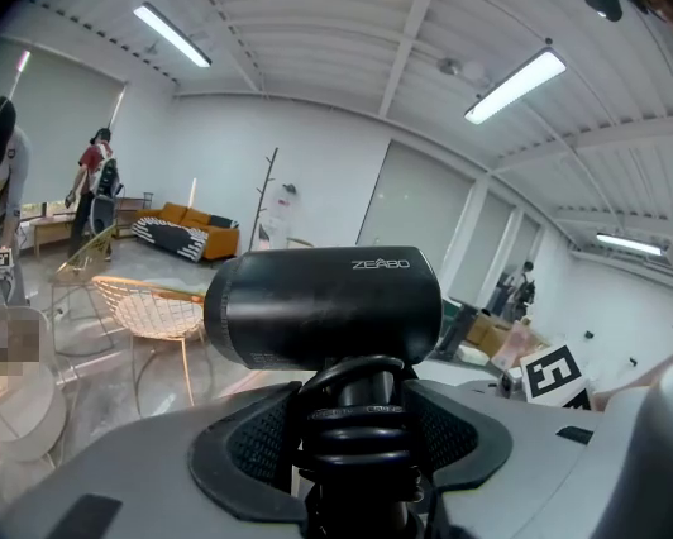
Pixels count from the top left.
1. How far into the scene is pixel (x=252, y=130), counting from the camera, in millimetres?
2611 millimetres
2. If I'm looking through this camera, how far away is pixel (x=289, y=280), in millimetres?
91 millimetres
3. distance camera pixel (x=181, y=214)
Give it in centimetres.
271.0 centimetres
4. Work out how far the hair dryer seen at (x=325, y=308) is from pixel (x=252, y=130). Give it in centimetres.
361.7 centimetres
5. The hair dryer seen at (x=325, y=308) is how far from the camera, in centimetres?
8.5 centimetres
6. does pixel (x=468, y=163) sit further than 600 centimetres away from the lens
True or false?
False
